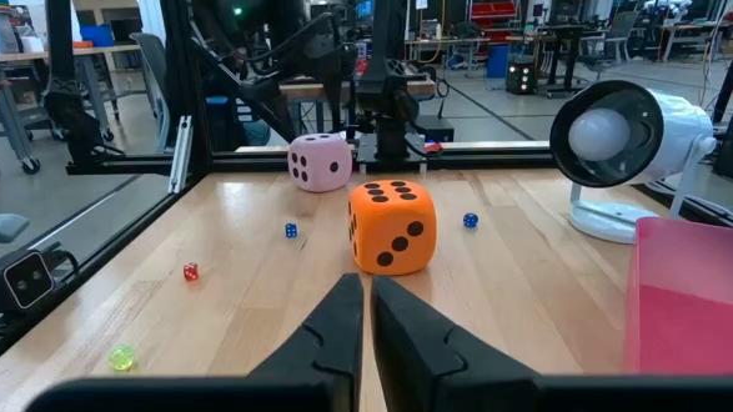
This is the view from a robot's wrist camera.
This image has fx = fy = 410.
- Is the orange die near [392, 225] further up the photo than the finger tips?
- Yes.
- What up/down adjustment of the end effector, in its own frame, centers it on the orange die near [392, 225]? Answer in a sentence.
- In the end effector's frame, the vertical correction needed to align with the orange die near [392, 225] is 3.3 inches down.
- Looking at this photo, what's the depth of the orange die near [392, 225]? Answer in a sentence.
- In this image, the depth of the orange die near [392, 225] is roughly 15.6 inches.
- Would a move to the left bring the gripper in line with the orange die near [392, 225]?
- no
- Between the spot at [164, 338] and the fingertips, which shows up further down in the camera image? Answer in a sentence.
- In the camera image, the spot at [164, 338] appears further down.
